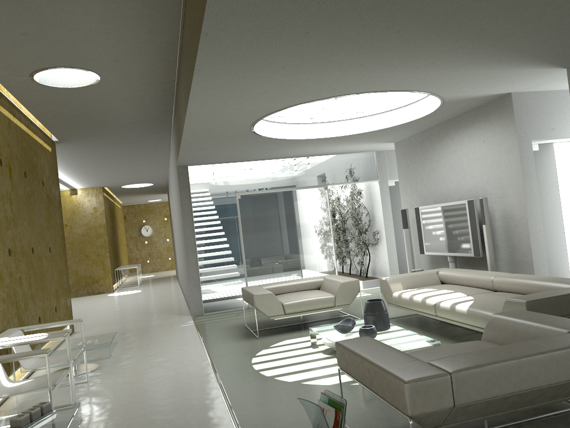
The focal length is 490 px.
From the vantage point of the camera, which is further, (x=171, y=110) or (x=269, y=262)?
(x=269, y=262)

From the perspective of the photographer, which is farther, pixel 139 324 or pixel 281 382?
pixel 139 324

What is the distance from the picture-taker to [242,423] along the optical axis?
3574 mm

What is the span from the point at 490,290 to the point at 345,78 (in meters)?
2.91

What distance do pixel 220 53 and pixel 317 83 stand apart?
1303 millimetres

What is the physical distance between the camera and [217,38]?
335 cm

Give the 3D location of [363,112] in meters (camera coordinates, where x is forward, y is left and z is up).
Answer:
(7.49, -1.19, 1.53)

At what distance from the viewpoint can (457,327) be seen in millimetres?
5711

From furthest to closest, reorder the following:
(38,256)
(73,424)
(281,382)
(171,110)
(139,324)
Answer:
(139,324)
(171,110)
(38,256)
(281,382)
(73,424)

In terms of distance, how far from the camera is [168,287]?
14.9 m

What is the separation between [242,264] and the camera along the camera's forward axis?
359 inches

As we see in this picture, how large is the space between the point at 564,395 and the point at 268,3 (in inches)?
110

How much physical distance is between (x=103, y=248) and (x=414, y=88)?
12.4 metres

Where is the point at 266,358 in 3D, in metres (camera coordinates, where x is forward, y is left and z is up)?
(5.34, 0.20, -1.56)

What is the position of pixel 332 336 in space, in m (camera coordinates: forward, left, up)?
(5.13, -0.49, -1.27)

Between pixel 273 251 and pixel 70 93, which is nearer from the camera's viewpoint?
pixel 70 93

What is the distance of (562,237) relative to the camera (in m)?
6.28

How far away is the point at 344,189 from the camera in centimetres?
1066

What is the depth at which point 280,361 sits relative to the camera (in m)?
5.12

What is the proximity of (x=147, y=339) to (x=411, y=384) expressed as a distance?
550 cm

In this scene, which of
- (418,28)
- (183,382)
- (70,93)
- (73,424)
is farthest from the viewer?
(70,93)

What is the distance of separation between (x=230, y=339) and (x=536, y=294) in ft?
12.4

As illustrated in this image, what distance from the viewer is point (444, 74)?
16.1 feet
